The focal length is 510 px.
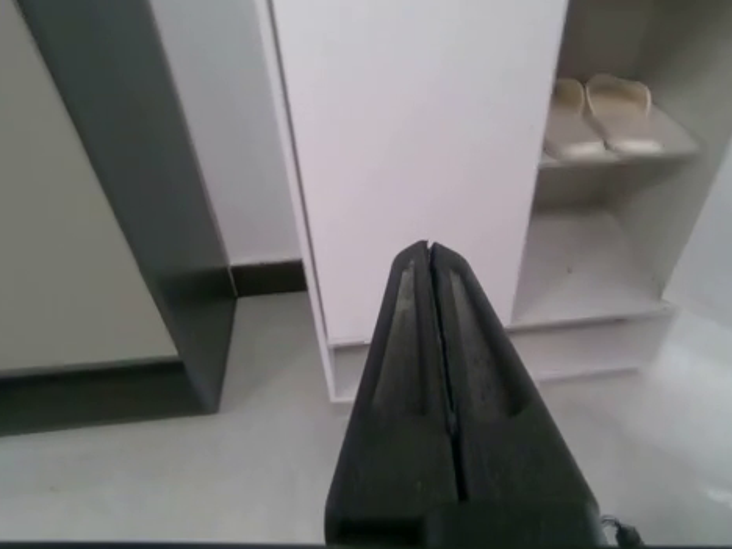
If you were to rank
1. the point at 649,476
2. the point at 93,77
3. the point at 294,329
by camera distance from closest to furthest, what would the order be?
the point at 93,77 → the point at 649,476 → the point at 294,329

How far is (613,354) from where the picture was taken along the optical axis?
758mm

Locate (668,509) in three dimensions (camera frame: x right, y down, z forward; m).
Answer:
(0.396, 0.307, 0.636)

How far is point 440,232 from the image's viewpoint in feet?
1.880

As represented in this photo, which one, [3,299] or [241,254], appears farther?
[241,254]

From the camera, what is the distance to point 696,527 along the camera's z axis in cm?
61.9

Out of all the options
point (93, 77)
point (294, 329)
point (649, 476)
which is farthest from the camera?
point (294, 329)

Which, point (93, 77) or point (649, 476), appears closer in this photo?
point (93, 77)

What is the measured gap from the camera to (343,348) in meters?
0.742

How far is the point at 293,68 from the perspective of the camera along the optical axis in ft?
1.502

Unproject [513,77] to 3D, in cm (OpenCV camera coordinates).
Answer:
(13.8, -18.3, 46.8)

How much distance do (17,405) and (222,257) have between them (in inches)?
14.73

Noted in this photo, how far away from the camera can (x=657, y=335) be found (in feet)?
2.374

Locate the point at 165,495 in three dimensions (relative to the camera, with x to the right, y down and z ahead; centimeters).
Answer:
(-27.6, 30.4, 70.3)

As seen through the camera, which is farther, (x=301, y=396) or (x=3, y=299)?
(x=301, y=396)

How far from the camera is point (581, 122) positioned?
630 mm

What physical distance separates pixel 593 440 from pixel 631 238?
12.36 inches

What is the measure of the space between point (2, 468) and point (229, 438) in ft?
1.046

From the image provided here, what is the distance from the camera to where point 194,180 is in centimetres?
79.5

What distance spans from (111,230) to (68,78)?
0.158m

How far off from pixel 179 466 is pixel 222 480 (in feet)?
0.227

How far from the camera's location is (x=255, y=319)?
3.020 ft

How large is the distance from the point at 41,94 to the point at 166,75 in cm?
26.7
